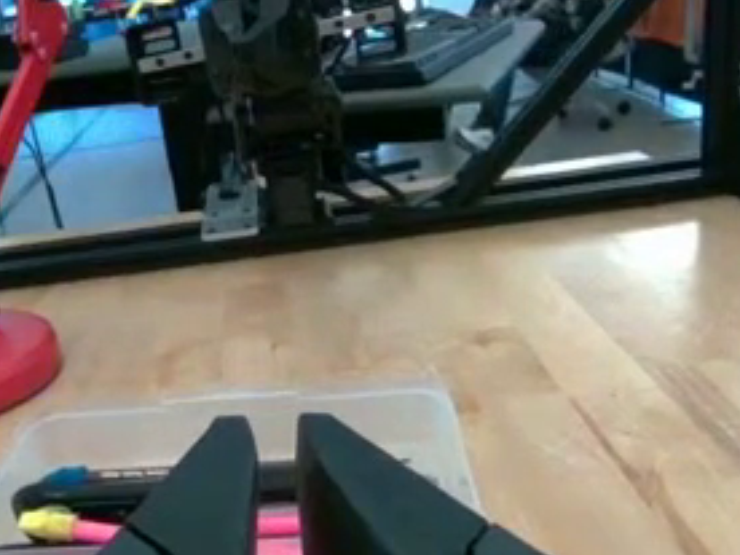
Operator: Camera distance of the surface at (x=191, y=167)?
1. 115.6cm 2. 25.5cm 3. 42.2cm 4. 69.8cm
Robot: 1
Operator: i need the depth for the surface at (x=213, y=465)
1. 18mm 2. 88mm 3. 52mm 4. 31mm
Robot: 2
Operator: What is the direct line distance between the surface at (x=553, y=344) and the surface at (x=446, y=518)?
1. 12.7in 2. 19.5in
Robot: 2
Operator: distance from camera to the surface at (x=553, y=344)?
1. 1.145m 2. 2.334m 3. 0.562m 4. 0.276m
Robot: 3
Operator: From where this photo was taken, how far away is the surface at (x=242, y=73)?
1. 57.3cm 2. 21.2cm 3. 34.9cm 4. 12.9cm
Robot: 1
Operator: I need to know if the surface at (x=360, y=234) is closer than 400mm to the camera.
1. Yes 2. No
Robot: 2
